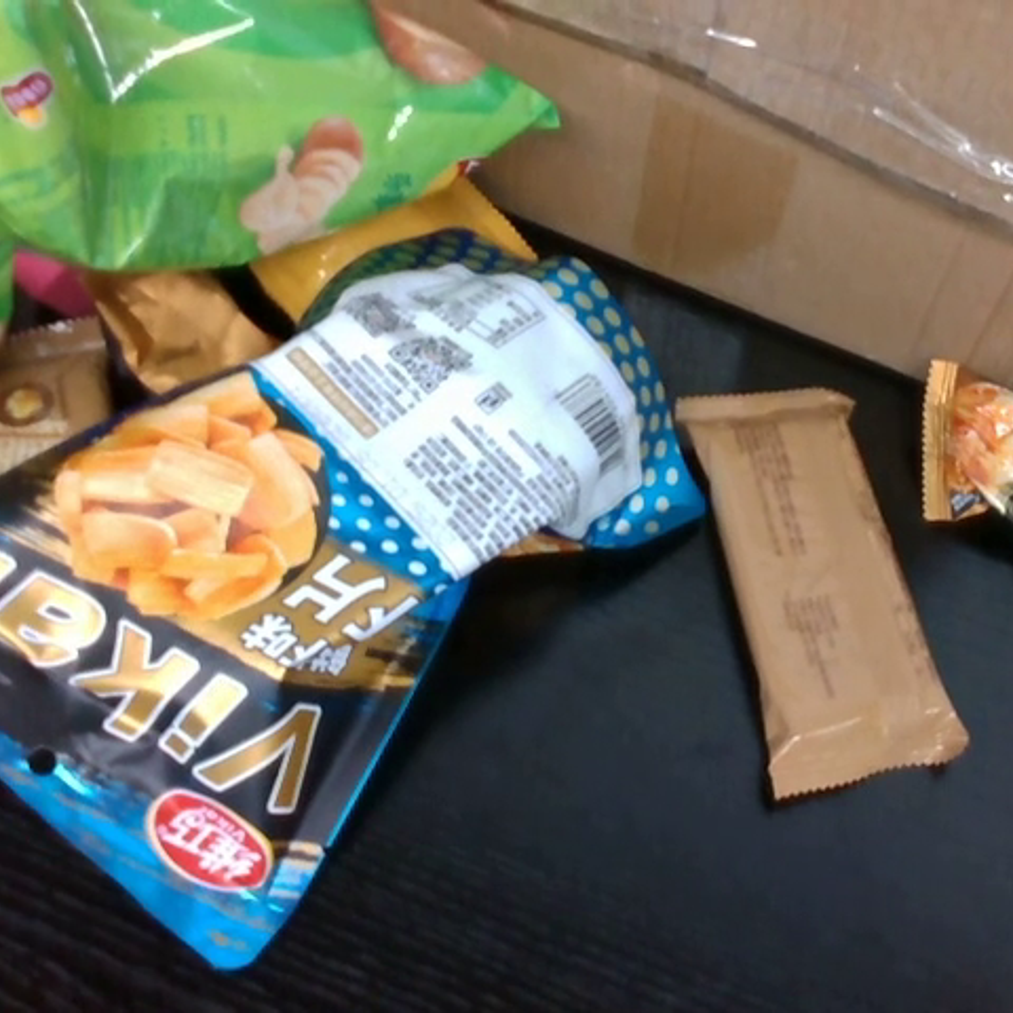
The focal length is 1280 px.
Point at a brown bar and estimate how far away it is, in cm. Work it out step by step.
Location: (819, 591)
Edge pixels: (737, 600), (896, 559)
Size in the image = sqrt((896 - 737)^2 + (600 - 559)^2) = 164 px
Real size ≈ 5.6 cm
Distance from the camera = focal length * real size / size in the image = 1280 * 5.6 / 164 = 43.7 cm
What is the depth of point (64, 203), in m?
0.35
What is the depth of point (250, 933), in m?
0.35
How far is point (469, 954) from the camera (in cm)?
35.5
